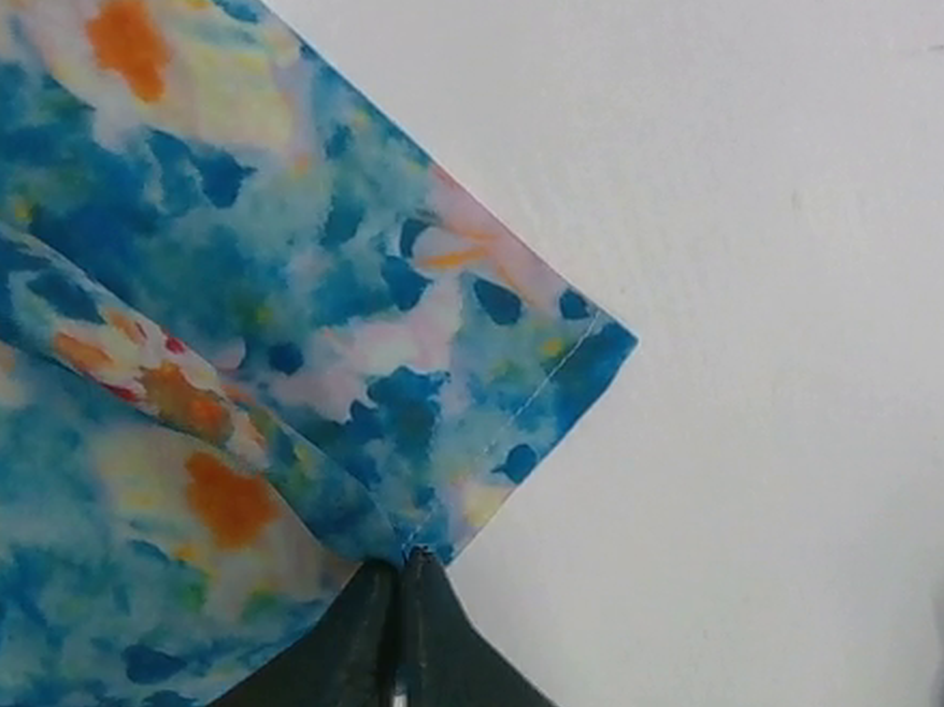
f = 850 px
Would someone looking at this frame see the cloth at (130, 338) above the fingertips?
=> Yes.
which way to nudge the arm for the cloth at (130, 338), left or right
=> Left.
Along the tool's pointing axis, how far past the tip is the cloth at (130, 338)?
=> About 3.5 centimeters.
